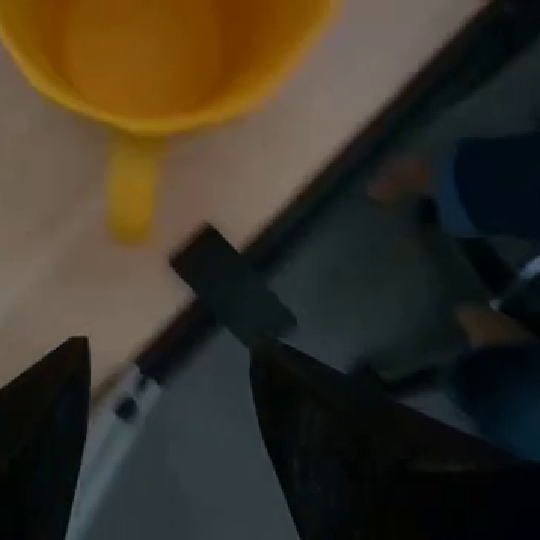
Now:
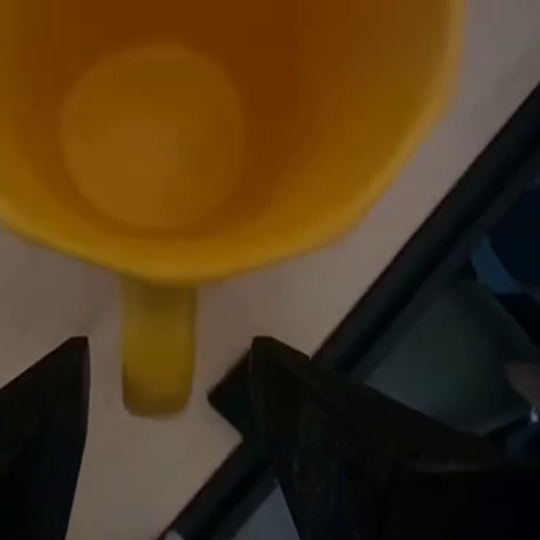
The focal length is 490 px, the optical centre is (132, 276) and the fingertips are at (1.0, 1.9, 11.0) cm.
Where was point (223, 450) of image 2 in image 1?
[179, 297]
